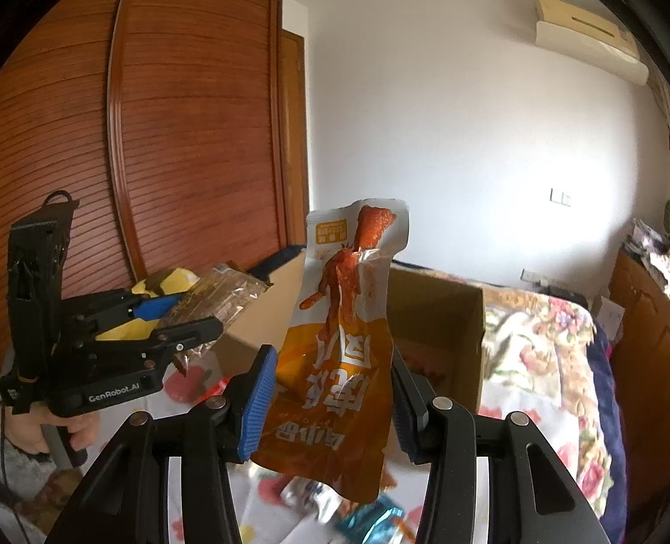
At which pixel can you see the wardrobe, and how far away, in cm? (194, 135), 72.6 cm
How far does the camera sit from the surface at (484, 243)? 167.3 cm
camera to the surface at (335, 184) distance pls 209.9 cm
